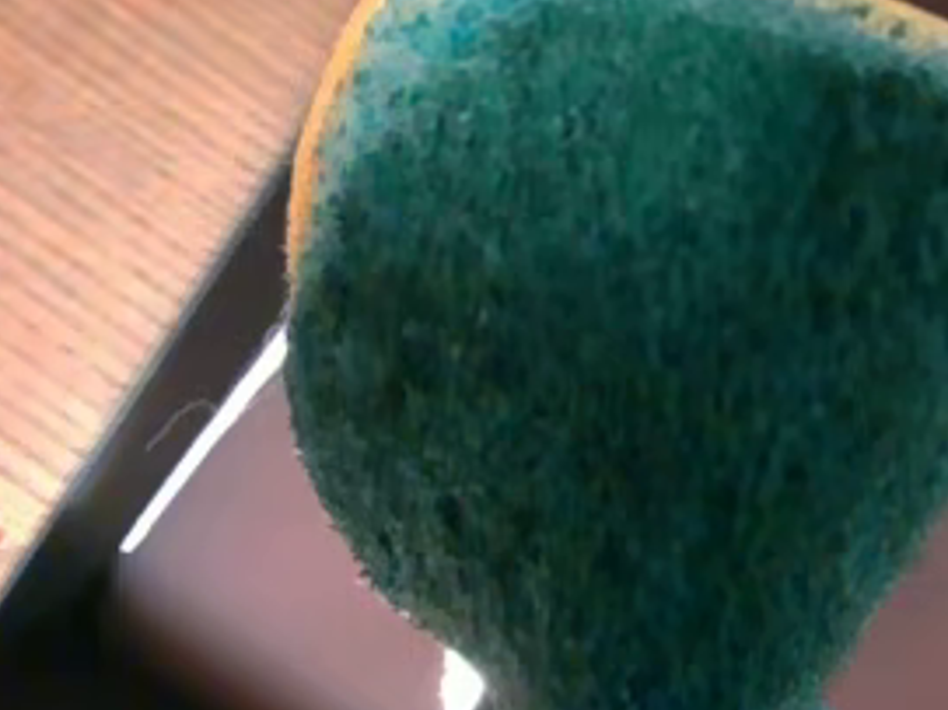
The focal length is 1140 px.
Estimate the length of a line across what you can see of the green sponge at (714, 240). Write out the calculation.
True span ≈ 5.0 cm
Edges: (383, 593), (924, 17)
Span in pixels = √((924 − 383)² + (593 − 17)²) = 790 px
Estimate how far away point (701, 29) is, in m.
0.068
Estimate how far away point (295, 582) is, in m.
0.236
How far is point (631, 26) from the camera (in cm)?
6.9
